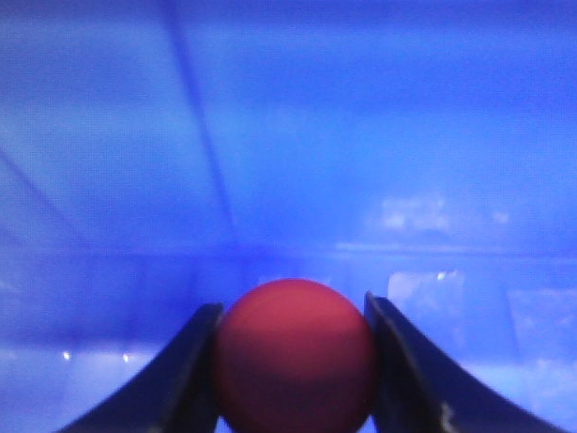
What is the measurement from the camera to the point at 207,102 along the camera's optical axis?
12.1 cm

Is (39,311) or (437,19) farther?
(39,311)

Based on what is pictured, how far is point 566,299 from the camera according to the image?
7.66 inches

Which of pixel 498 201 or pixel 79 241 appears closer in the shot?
pixel 498 201

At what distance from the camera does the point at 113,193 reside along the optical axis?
0.163 meters

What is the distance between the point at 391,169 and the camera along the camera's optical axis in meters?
0.147

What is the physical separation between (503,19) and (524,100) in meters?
0.028

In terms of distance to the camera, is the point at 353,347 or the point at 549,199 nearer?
the point at 353,347

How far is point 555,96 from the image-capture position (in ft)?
0.385

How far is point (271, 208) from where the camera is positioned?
17.0 centimetres

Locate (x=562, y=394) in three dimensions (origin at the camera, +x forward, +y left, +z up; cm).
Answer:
(17.8, -10.4, -6.7)

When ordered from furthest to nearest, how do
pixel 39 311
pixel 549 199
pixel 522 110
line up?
pixel 39 311 → pixel 549 199 → pixel 522 110

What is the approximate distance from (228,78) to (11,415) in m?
0.150

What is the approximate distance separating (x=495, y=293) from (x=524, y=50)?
0.119 meters

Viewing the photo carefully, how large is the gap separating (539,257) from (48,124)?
0.194 metres

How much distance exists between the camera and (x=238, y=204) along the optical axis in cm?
16.7

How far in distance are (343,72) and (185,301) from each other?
12.1 cm

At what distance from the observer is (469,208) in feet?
0.548

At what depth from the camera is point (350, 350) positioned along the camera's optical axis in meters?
0.099

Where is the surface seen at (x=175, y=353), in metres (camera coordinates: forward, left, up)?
(0.088, 0.021, -0.026)

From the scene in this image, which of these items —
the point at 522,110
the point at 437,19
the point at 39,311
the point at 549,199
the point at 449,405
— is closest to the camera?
the point at 449,405

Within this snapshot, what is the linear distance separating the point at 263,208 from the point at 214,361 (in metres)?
0.080

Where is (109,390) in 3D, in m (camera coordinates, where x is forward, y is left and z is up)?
(0.177, 0.068, -0.066)
